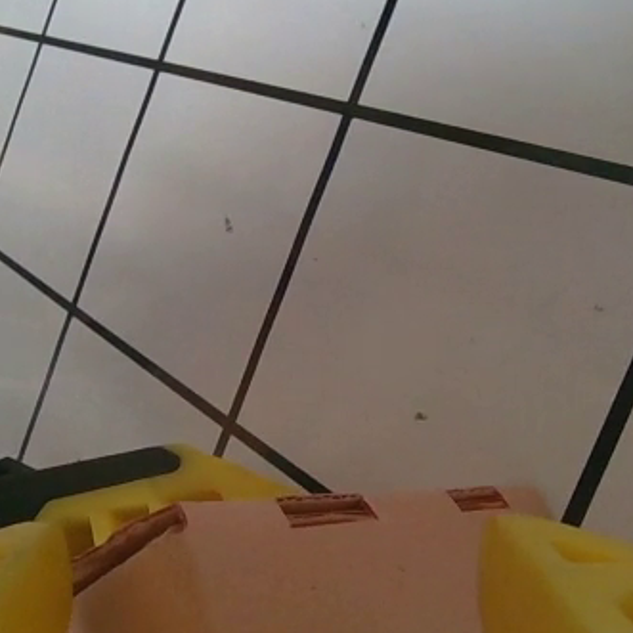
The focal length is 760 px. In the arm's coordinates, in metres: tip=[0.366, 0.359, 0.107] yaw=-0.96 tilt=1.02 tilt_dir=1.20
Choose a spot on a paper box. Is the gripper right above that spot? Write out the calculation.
Paper box: pixel (293, 618)
Going straight down, the gripper lands at: (444, 549)
Error right in the picture ≈ -0.003 m
Error up in the picture ≈ -0.008 m
Picture right, in the arm's axes = (cos(yaw), sin(yaw)) = (cos(-0.96), sin(-0.96)) = (0.574, -0.819)
Picture up, in the arm's axes = (-sin(yaw), cos(yaw)) = (0.819, 0.574)
Move = error right × picture right + error up × picture up = -0.003 × (0.574, -0.819) + (-0.008) × (0.819, 0.574) = (-0.008, -0.002) m
Goal = tip + move = (0.366, 0.359) + (-0.008, -0.002) = (0.358, 0.357) m
Distance to move = √((-0.008)² + (-0.002)²) = 0.008 m
Lined up (within 0.02 m)? 0.008 < 0.02, so yes
